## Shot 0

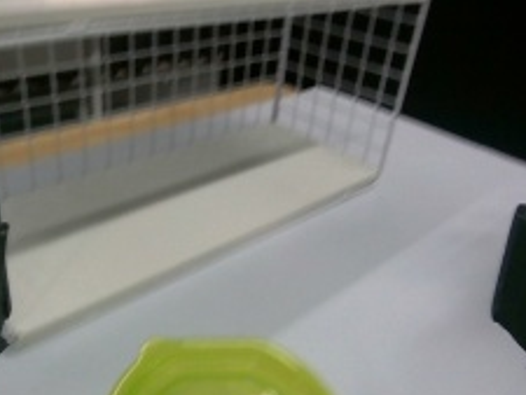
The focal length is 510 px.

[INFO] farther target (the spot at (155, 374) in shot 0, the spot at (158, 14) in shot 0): The spot at (158, 14) in shot 0.
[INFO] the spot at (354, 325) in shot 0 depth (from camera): 36.3 centimeters.
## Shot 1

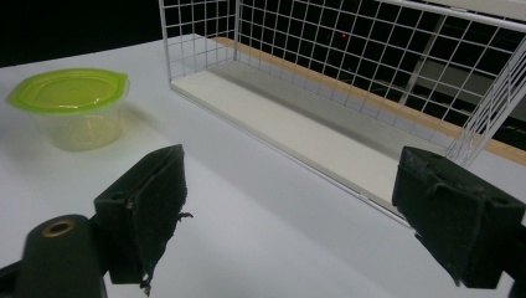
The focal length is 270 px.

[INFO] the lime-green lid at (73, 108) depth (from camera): 26.3 centimeters.
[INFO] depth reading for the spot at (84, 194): 25.8 centimeters.
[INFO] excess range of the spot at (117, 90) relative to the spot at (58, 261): 24.6 centimeters.
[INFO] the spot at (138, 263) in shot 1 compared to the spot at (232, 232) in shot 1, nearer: The spot at (138, 263) in shot 1.
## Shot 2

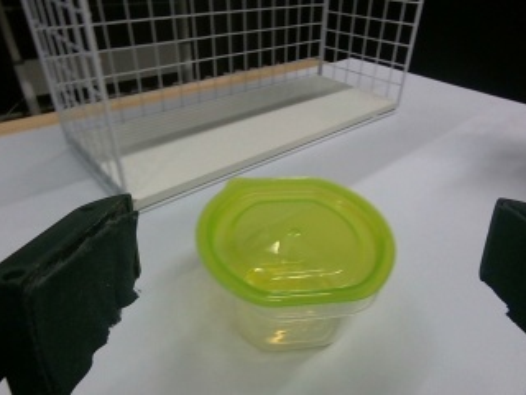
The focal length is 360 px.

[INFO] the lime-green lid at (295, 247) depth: 19.8 centimeters.
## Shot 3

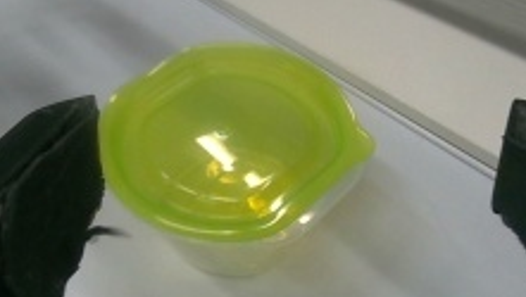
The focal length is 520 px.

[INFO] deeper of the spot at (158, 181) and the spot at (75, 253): The spot at (158, 181).
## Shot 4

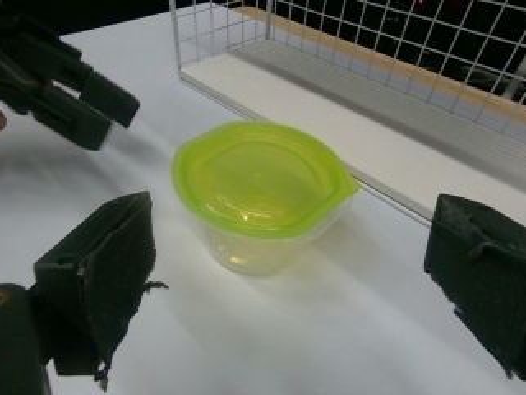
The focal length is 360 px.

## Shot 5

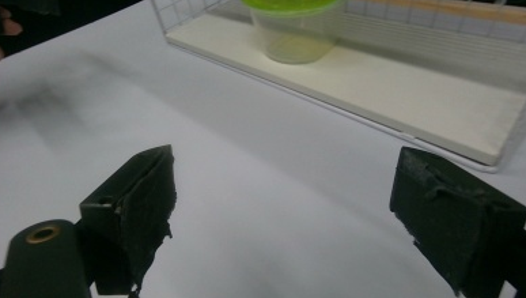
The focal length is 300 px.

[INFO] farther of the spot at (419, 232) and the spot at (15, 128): The spot at (15, 128).
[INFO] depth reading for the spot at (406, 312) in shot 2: 22.3 centimeters.
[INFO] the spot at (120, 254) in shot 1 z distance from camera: 6.7 centimeters.
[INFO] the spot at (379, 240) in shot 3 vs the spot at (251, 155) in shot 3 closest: The spot at (251, 155) in shot 3.
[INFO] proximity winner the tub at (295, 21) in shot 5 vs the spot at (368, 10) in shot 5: The tub at (295, 21) in shot 5.
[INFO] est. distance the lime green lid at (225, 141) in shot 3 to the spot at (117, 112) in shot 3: 4.8 centimeters.
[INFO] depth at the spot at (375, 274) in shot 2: 16.9 centimeters.
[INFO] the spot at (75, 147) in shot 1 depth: 30.2 centimeters.
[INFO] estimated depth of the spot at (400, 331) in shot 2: 21.1 centimeters.
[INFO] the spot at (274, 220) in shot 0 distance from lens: 44.0 centimeters.
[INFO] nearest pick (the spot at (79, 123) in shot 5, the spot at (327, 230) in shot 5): The spot at (327, 230) in shot 5.
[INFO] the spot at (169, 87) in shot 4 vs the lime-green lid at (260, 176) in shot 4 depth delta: 18.9 centimeters.
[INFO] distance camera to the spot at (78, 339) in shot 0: 31.1 centimeters.
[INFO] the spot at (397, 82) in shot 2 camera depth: 61.0 centimeters.
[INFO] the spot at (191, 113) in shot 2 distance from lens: 44.3 centimeters.
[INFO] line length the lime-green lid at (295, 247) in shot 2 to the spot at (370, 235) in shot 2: 4.2 centimeters.
